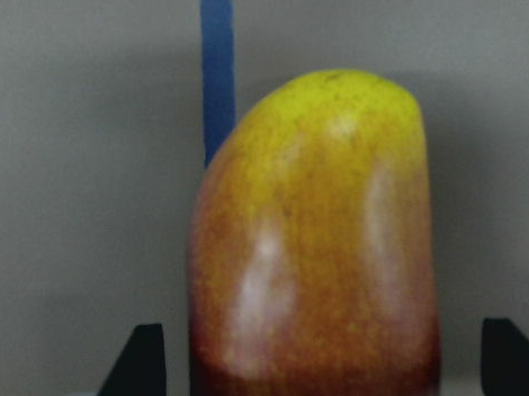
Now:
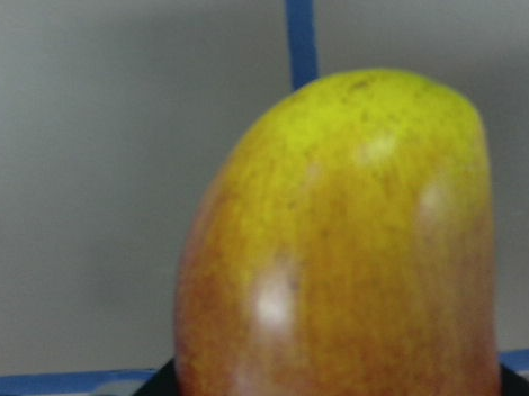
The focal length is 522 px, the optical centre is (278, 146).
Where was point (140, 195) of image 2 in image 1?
[14, 190]
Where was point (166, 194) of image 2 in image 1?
[45, 190]
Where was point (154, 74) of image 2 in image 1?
[40, 45]
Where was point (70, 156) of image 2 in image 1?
out of view
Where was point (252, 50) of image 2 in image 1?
[158, 23]
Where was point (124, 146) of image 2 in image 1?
out of view
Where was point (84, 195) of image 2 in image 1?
out of view
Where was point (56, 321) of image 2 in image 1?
out of view
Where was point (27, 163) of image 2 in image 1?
out of view
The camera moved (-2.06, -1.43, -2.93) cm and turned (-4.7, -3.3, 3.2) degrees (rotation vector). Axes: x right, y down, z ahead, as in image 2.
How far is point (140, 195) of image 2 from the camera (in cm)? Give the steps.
Same point in image 1: (14, 190)
Lens distortion: small
With the camera's turn undone = (14, 190) rotated by (4.7, 3.3, -3.2) degrees = (53, 160)
Shift in x = 53 - 140 = -87 px
Pixels from centre = 53 - 278 = -225 px
Depth = (focal length * move right - pixels from centre * move ahead) / shift = (522 * (-2.06) - (-225) * (-2.93)) / (-87) = (-1075.32 - 659.25) / (-87) = -1734.57 / (-87) = 19.9 cm
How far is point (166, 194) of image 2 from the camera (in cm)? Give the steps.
Same point in image 1: (45, 190)
Lens distortion: small
With the camera's turn undone = (45, 190) rotated by (4.7, 3.3, -3.2) degrees = (83, 158)
Shift in x = 83 - 166 = -83 px
Pixels from centre = 83 - 278 = -195 px
Depth = (focal length * move right - pixels from centre * move ahead) / shift = (522 * (-2.06) - (-195) * (-2.93)) / (-83) = (-1075.32 - 571.35) / (-83) = -1646.67 / (-83) = 19.8 cm
